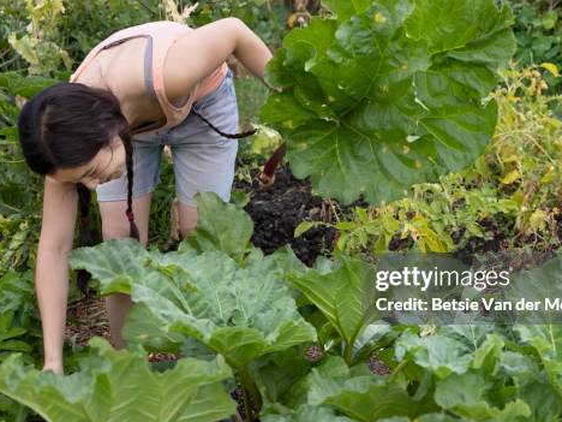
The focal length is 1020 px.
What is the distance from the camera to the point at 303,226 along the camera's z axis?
396 cm

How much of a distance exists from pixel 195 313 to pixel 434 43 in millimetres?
916

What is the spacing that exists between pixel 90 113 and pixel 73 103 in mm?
48

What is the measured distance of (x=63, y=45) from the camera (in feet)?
15.5

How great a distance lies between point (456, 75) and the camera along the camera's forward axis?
2.63m

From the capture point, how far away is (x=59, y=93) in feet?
8.35

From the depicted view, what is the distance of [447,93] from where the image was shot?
105 inches

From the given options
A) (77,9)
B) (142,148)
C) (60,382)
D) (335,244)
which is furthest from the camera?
(77,9)

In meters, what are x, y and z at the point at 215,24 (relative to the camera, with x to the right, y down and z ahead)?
(-0.19, -0.53, 2.89)

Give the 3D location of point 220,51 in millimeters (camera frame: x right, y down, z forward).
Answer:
(-171, -449, 2860)

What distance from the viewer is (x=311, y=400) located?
2.10m

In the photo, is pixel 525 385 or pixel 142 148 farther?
pixel 142 148

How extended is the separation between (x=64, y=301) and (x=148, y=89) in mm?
624

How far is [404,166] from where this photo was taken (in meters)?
2.66

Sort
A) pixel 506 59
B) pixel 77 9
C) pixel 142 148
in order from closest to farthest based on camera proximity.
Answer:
pixel 506 59 → pixel 142 148 → pixel 77 9

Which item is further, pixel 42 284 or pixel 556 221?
pixel 556 221

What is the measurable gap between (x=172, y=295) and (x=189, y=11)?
6.58 ft

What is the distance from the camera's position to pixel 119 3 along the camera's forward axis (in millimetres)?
5058

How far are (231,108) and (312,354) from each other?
843 millimetres

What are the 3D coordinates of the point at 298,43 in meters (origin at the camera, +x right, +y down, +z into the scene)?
(0.04, -0.41, 2.50)

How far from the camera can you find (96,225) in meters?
3.76

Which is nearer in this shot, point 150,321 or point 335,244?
point 150,321

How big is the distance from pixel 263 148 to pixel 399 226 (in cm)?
120
